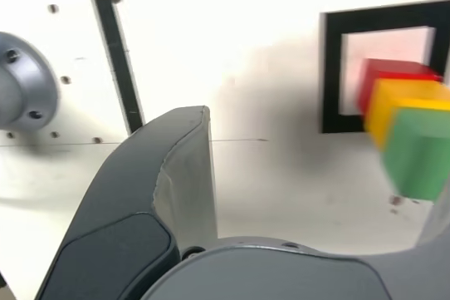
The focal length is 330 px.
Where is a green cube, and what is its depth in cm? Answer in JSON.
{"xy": [428, 140], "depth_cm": 16.6}
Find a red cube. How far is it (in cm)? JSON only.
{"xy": [375, 68], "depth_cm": 24.3}
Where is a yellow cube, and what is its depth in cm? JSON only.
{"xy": [393, 95], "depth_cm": 20.5}
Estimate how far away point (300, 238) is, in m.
0.364
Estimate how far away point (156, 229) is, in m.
0.071
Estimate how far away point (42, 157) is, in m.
0.377
